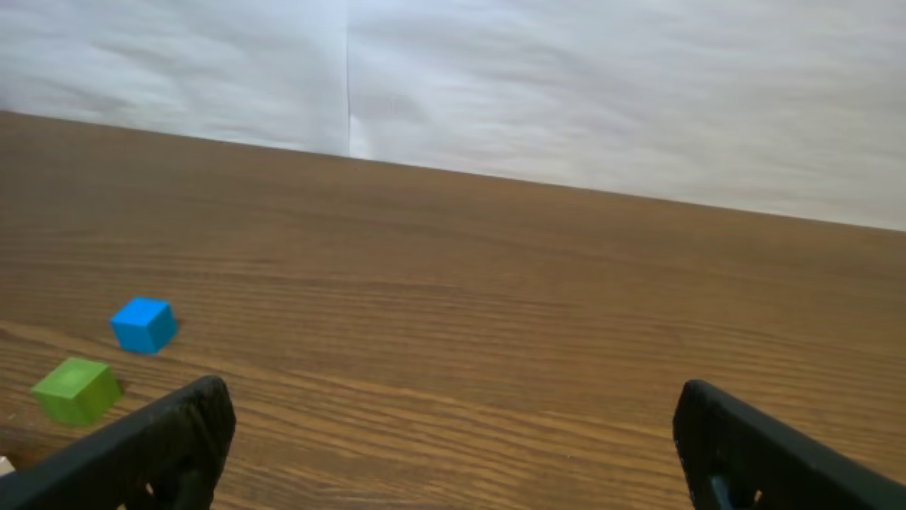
Q1. After a vertical flip of this frame, where would the green cube at 77,391 appear: right or left?
A1. left

Q2. If the green cube at 77,391 were pushed a little toward the left edge of the frame, would it get farther from the centre?
A2. yes

